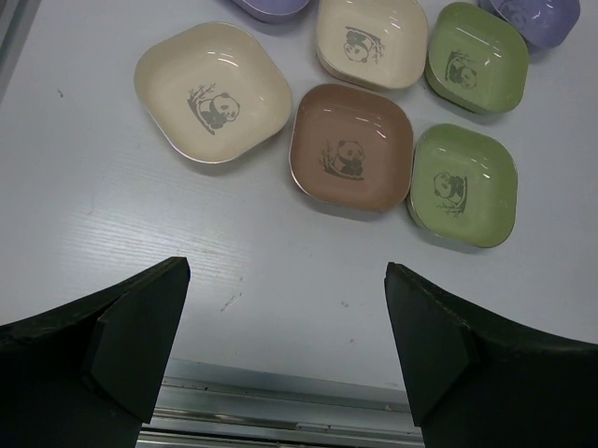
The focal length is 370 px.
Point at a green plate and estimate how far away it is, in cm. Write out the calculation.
Pixel: (463, 184)
Opposite edges: (458, 239), (472, 131)
Apparent span = sqrt((472 - 458)^2 + (239 - 131)^2) = 109 px
Real span ≈ 13.7 cm
Distance from the camera = focal length * real span / apparent span = 370 * 13.7 / 109 = 46.5 cm
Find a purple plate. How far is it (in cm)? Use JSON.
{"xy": [545, 22], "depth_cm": 55.4}
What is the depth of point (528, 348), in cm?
6.0
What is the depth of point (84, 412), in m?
0.080
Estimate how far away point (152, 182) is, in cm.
38.0
